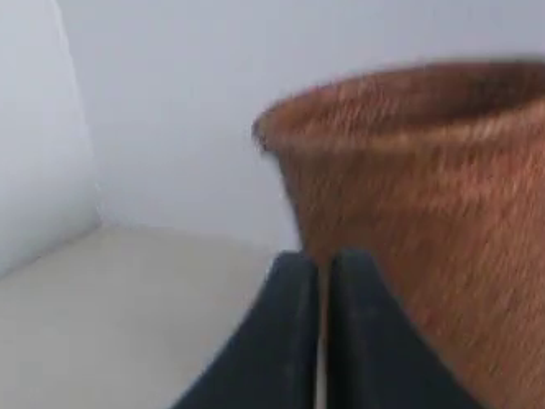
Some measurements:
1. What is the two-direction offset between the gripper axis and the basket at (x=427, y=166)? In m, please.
You'd move 0.070 meters right and 0.160 meters down.
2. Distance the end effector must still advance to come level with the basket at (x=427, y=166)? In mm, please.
382 millimeters ahead.
